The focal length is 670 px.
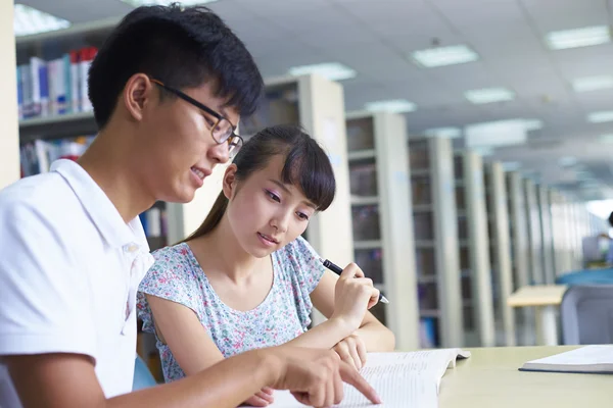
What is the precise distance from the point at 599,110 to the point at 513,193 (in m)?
1.81

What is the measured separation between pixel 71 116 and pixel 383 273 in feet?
8.90

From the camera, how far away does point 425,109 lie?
9.86 m

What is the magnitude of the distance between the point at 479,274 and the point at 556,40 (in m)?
2.48

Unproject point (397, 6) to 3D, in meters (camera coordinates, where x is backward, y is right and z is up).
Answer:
(-5.57, 0.76, 1.64)

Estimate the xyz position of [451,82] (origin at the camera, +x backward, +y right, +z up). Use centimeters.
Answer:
(-833, 179, 151)

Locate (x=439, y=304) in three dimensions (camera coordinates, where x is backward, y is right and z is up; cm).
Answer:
(-603, 120, -90)

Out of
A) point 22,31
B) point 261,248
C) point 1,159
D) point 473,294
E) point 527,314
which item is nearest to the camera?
point 261,248

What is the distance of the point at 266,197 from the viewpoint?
132 cm

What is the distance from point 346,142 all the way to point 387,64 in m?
2.67

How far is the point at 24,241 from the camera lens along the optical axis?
2.20 feet

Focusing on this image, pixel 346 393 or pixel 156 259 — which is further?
pixel 156 259

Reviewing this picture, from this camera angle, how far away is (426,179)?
6.19m

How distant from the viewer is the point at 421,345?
19.4 ft

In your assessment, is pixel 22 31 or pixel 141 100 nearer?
pixel 141 100

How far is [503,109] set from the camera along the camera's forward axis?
1006 cm

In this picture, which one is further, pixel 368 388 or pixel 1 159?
pixel 1 159

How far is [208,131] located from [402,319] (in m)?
4.26

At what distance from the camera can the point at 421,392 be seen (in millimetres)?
904

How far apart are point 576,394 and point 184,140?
639mm

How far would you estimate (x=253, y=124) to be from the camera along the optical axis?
359cm

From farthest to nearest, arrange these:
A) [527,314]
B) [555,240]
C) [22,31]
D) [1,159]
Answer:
[555,240] → [527,314] → [22,31] → [1,159]

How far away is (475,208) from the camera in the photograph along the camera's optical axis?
7.08 metres
